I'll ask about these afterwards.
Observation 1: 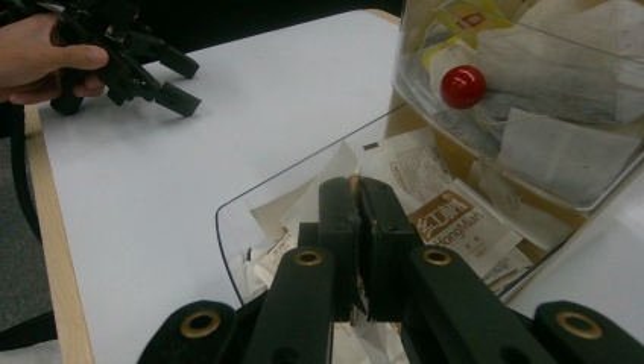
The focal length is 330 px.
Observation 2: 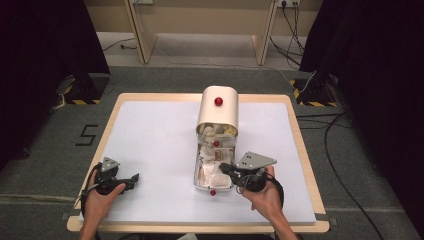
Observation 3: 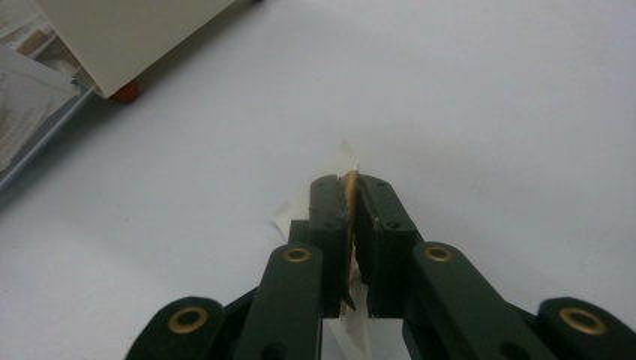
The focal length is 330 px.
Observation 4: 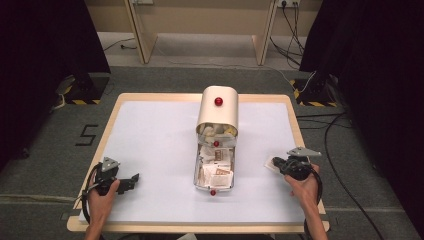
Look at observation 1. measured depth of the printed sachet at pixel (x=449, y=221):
18 centimetres
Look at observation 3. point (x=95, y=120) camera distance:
18 centimetres
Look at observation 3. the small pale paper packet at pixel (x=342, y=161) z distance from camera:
15 centimetres
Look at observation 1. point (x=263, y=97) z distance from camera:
37 centimetres
